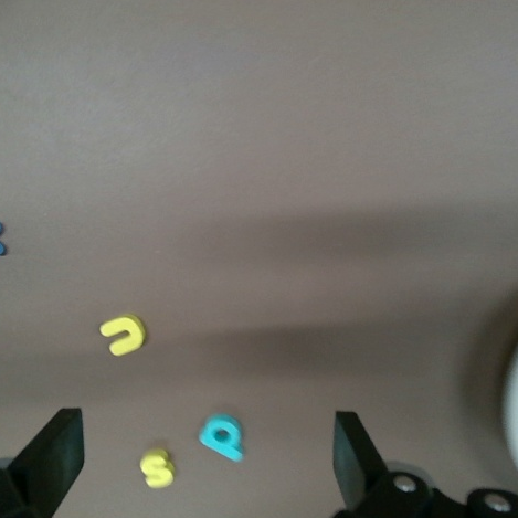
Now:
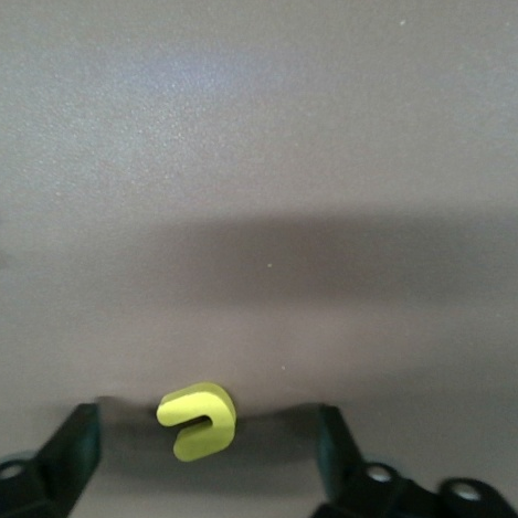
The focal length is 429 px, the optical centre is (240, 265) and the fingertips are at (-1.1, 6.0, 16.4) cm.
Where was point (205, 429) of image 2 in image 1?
[127, 337]
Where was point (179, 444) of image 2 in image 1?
[113, 346]
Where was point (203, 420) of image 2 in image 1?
[126, 333]
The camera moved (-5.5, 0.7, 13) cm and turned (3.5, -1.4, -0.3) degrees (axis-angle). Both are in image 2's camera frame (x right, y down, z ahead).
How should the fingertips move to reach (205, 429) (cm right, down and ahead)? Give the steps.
In image 1: (127, 337)
Lens distortion: small
Corrected for the turn = (127, 337) rotated by (-3.5, 1.4, 0.3) degrees = (136, 363)
Disparity in x = 136 - 205 = -69 px
Pixels from centre = 136 - 240 = -104 px
Depth = (focal length × move right - pixels from centre × move ahead) / disparity = (429 × (-5.5) - (-104) × 13) / (-69) = (-2359.5 - (-1352)) / (-69) = -1007.5 / (-69) = 14.6 cm
Right of the camera = (x - centre x) × depth / focal length = (205 - 240) × 14.6 / 429 = -1.2 cm
Down from the camera = (y - centre y) × depth / focal length = (429 - 265) × 14.6 / 429 = 5.6 cm
Offset = (right, down, depth) - fingertips = (-1.2, 5.6, 14.6) - (-1.1, 6.0, 16.4) = (-0.1, -0.4, -1.8) cm
Between the fingers? yes
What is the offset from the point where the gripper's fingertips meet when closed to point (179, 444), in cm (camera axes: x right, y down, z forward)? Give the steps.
In image 1: (113, 346)
Lens distortion: small
Corrected for the turn = (113, 346) rotated by (-3.5, 1.4, 0.3) degrees = (122, 372)
Disparity in y = 372 - 444 = -72 px
Pixels from centre = 372 - 265 = 107 px
Depth = (focal length × move down - pixels from centre × move ahead) / disparity = (429 × 0.7 - 107 × 13) / (-72) = (300.3 - 1391) / (-72) = -1090.7 / (-72) = 15.1 cm
Right of the camera = (x - centre x) × depth / focal length = (179 - 240) × 15.1 / 429 = -2.1 cm
Down from the camera = (y - centre y) × depth / focal length = (444 - 265) × 15.1 / 429 = 6.3 cm
Offset = (right, down, depth) - fingertips = (-2.1, 6.3, 15.1) - (-1.1, 6.0, 16.4) = (-1.0, 0.3, -1.3) cm
Between the fingers? yes
